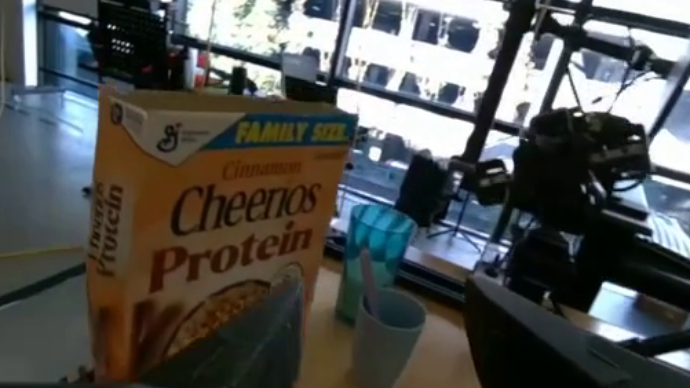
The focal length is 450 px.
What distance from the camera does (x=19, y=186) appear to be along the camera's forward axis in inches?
107.76

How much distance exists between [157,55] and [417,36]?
1.98 meters

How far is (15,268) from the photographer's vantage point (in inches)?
77.03

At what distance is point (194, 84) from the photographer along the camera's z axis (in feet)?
8.00

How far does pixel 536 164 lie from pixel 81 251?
7.597 ft

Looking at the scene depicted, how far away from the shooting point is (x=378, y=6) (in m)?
3.53

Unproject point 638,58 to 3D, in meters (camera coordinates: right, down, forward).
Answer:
(0.690, -0.318, 1.060)

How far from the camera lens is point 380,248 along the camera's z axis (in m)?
0.58

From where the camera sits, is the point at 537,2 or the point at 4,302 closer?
the point at 537,2

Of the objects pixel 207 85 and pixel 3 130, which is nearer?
pixel 207 85

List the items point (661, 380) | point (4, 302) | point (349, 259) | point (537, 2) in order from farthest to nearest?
point (4, 302), point (537, 2), point (349, 259), point (661, 380)

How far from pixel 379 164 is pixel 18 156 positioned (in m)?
2.69

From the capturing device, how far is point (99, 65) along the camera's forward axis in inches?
99.24

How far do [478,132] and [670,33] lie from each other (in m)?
2.40

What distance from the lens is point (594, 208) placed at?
1.826 ft

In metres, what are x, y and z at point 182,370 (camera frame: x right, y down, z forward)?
(-0.023, 0.025, 0.061)

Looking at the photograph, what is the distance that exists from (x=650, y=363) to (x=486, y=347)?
0.03m

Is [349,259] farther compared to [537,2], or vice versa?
[537,2]

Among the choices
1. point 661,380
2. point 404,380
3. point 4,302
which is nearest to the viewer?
point 661,380

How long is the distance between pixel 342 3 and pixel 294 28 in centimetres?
44.2

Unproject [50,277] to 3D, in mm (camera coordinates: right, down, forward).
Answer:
(-1325, 375, 1961)

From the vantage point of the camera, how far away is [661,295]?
92.5cm

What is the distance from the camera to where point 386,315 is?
20.86 inches
